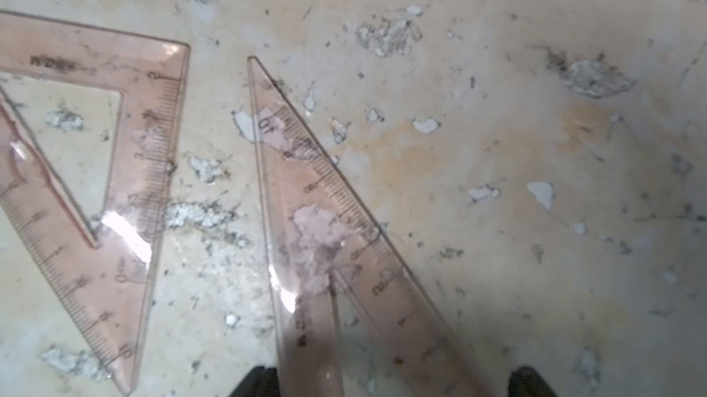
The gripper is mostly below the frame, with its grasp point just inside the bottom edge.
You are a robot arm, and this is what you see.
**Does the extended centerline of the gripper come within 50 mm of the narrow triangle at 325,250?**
yes

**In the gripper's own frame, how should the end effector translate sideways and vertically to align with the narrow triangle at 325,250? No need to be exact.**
left: 17 mm, then up: 24 mm

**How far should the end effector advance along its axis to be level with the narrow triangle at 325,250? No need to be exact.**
roughly 20 mm

